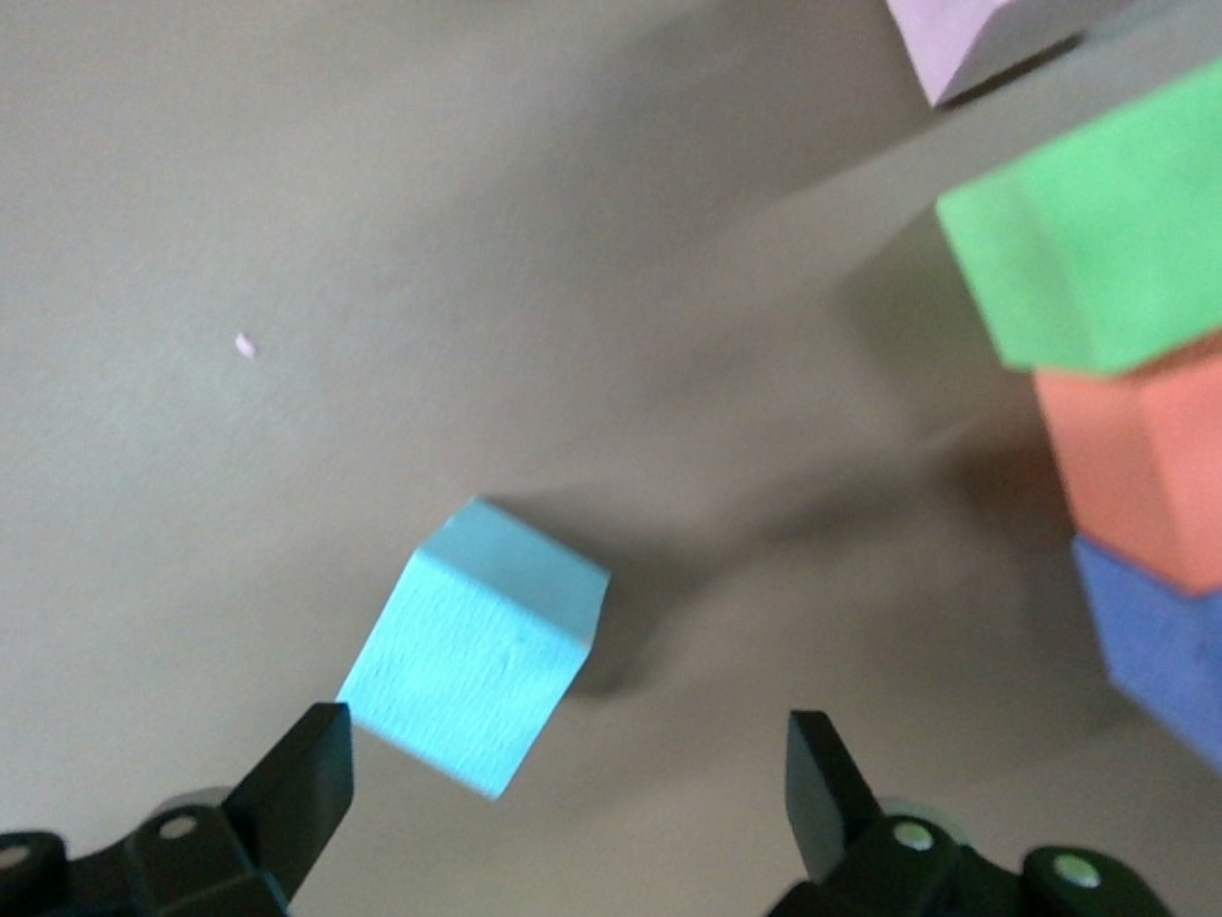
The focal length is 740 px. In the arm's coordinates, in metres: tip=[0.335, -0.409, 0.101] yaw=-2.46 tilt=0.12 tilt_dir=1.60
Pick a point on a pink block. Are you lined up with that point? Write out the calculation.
Pink block: at (965, 42)
Going straight down, the gripper lands at: (597, 636)
Offset right in the image: about 0.099 m
Offset up in the image: about 0.163 m
Image right, in the arm's axes = (cos(yaw), sin(yaw)) = (cos(-2.46), sin(-2.46)) = (-0.777, -0.630)
Image up, in the arm's axes = (-sin(yaw), cos(yaw)) = (0.630, -0.777)
Move = offset right * image right + offset up * image up = 0.099 * (-0.777, -0.630) + 0.163 * (0.630, -0.777) = (0.026, -0.189) m
Goal = tip + move = (0.335, -0.409) + (0.026, -0.189) = (0.361, -0.598) m
Distance to move = sqrt(0.026^2 + (-0.189)^2) = 0.191 m
Lined up (within 0.02 m)? 0.191 >= 0.02, so no
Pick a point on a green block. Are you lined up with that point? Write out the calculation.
Green block: at (1089, 243)
Going straight down, the gripper lands at: (597, 636)
Offset right in the image: about 0.124 m
Offset up in the image: about 0.110 m
Image right, in the arm's axes = (cos(yaw), sin(yaw)) = (cos(-2.46), sin(-2.46)) = (-0.777, -0.630)
Image up, in the arm's axes = (-sin(yaw), cos(yaw)) = (0.630, -0.777)
Move = offset right * image right + offset up * image up = 0.124 * (-0.777, -0.630) + 0.110 * (0.630, -0.777) = (-0.027, -0.164) m
Goal = tip + move = (0.335, -0.409) + (-0.027, -0.164) = (0.308, -0.573) m
Distance to move = sqrt((-0.027)^2 + (-0.164)^2) = 0.166 m
Lined up (within 0.02 m)? 0.166 >= 0.02, so no
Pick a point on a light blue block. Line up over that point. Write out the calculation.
Light blue block: at (482, 639)
Going straight down, the gripper lands at: (597, 636)
Offset right in the image: about -0.033 m
Offset up in the image: about 0.004 m
Image right, in the arm's axes = (cos(yaw), sin(yaw)) = (cos(-2.46), sin(-2.46)) = (-0.777, -0.630)
Image up, in the arm's axes = (-sin(yaw), cos(yaw)) = (0.630, -0.777)
Move = offset right * image right + offset up * image up = -0.033 * (-0.777, -0.630) + 0.004 * (0.630, -0.777) = (0.028, 0.018) m
Goal = tip + move = (0.335, -0.409) + (0.028, 0.018) = (0.363, -0.391) m
Distance to move = sqrt(0.028^2 + 0.018^2) = 0.033 m
Lined up already (within 0.02 m)? 0.033 >= 0.02, so no
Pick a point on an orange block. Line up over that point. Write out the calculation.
Orange block: at (1138, 434)
Going straight down, the gripper lands at: (597, 636)
Offset right in the image: about 0.146 m
Offset up in the image: about 0.061 m
Image right, in the arm's axes = (cos(yaw), sin(yaw)) = (cos(-2.46), sin(-2.46)) = (-0.777, -0.630)
Image up, in the arm's axes = (-sin(yaw), cos(yaw)) = (0.630, -0.777)
Move = offset right * image right + offset up * image up = 0.146 * (-0.777, -0.630) + 0.061 * (0.630, -0.777) = (-0.075, -0.139) m
Goal = tip + move = (0.335, -0.409) + (-0.075, -0.139) = (0.260, -0.548) m
Distance to move = sqrt((-0.075)^2 + (-0.139)^2) = 0.158 m
Lined up already (within 0.02 m)? 0.158 >= 0.02, so no
